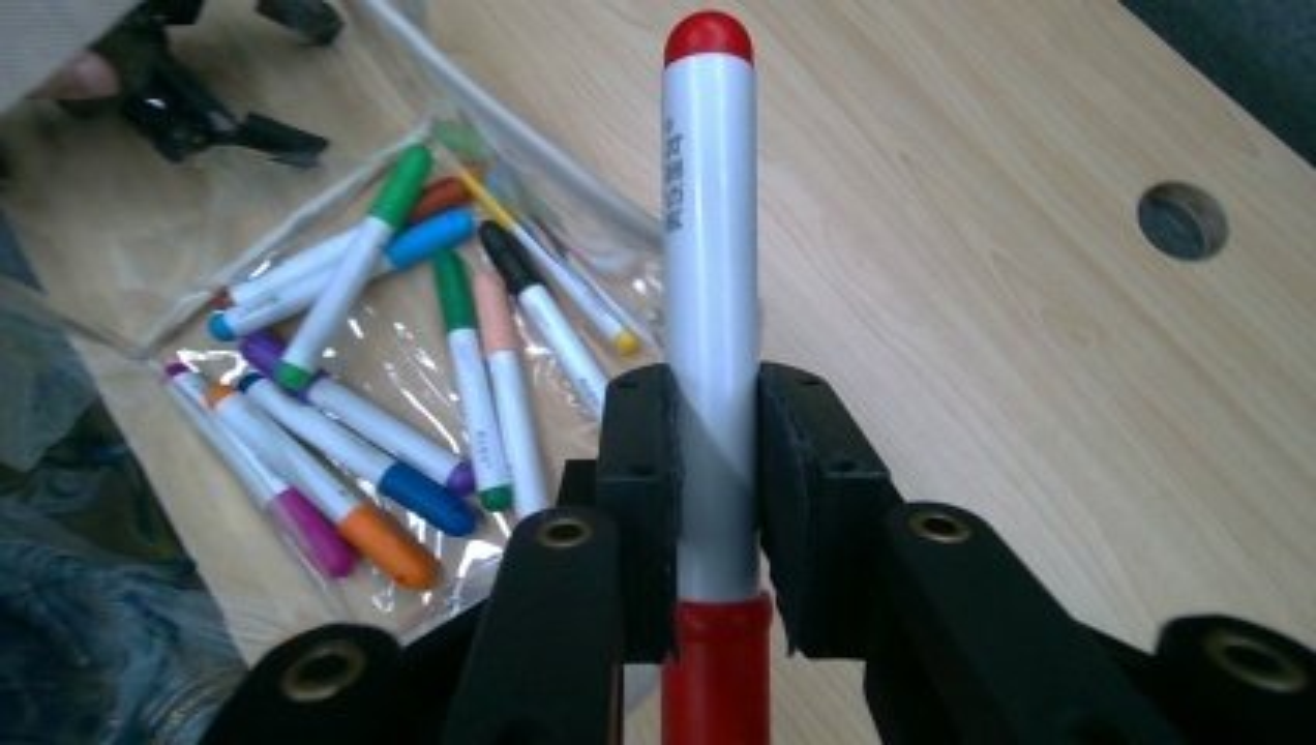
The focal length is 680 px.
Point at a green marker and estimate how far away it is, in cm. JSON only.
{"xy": [398, 194], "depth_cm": 33.7}
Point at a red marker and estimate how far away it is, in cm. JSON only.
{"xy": [715, 684], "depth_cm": 9.3}
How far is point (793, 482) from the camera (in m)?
0.081
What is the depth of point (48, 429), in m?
0.350
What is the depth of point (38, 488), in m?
0.358
